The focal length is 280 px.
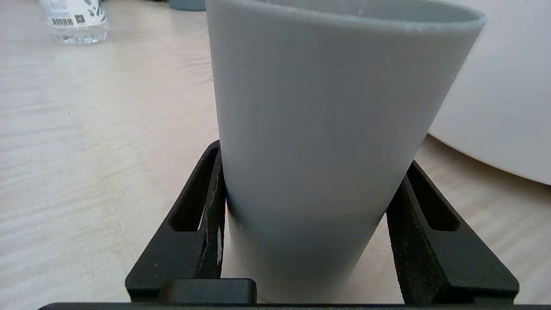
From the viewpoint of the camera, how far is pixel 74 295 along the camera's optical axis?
127mm

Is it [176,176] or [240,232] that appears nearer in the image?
[240,232]

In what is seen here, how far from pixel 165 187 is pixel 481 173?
0.233 meters

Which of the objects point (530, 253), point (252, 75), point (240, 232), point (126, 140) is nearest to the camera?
point (252, 75)

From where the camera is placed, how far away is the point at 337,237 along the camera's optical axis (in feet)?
0.319

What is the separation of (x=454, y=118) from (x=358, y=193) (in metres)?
0.165

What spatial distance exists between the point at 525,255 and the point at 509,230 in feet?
0.060

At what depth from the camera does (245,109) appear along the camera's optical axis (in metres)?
0.075

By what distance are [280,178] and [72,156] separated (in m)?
0.199

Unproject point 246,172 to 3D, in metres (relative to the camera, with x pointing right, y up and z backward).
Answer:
(-0.009, -0.004, -0.088)

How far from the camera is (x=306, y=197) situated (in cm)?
8.4

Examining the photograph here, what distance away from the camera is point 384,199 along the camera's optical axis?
0.093 metres

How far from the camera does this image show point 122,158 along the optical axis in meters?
0.209

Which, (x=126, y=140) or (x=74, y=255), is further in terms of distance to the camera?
(x=126, y=140)

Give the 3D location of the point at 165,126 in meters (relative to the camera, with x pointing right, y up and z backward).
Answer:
(-0.097, 0.029, -0.248)

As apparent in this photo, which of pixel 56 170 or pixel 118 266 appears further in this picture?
pixel 56 170

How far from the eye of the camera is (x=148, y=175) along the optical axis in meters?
0.196

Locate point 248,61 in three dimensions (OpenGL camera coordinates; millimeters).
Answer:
(-6, 23, -66)

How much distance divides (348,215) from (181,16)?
2.094ft

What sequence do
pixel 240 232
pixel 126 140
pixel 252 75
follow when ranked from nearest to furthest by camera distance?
pixel 252 75
pixel 240 232
pixel 126 140

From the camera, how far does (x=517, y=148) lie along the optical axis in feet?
0.605

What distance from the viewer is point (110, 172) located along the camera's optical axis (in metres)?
0.196

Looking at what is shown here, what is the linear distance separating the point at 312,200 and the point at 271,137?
0.95 inches
